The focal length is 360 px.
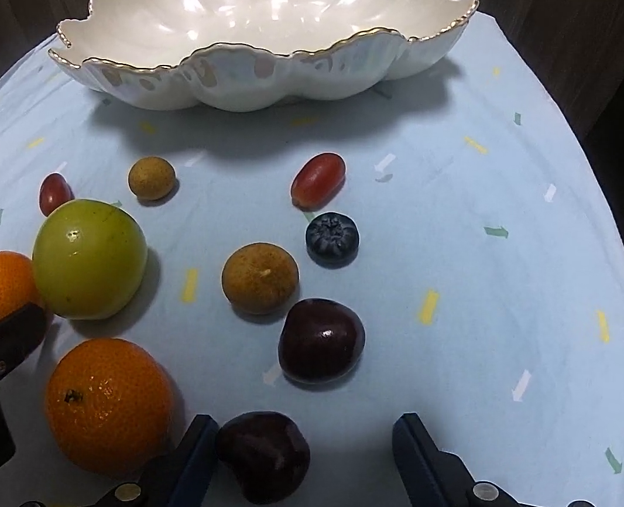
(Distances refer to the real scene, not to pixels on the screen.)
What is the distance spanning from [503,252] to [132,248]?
159 mm

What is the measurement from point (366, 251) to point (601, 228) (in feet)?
0.481

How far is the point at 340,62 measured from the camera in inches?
5.68

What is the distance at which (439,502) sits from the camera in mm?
64

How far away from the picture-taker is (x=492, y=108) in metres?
0.214

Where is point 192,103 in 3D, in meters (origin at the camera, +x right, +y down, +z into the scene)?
(-0.063, -0.084, 0.178)

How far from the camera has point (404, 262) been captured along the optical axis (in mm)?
149

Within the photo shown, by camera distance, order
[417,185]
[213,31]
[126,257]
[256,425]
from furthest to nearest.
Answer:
1. [213,31]
2. [417,185]
3. [126,257]
4. [256,425]

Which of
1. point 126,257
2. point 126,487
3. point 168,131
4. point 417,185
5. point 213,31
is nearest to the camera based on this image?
point 126,487

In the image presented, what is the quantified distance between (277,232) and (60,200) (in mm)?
123

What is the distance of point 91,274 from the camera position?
4.31 inches

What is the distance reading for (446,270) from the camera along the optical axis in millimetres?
148

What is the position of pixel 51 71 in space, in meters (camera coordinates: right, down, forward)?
(-0.258, -0.205, 0.264)

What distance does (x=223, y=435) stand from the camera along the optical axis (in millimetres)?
98

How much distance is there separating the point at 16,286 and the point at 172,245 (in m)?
0.075

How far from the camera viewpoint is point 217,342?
5.15 inches

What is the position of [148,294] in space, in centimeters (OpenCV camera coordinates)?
(-6.9, 1.5, 14.1)

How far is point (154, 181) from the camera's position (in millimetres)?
160

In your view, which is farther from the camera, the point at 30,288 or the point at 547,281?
the point at 547,281

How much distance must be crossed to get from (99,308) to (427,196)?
152 mm

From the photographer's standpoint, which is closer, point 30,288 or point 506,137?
point 30,288

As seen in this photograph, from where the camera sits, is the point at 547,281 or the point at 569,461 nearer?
the point at 569,461

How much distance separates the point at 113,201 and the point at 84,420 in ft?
0.404
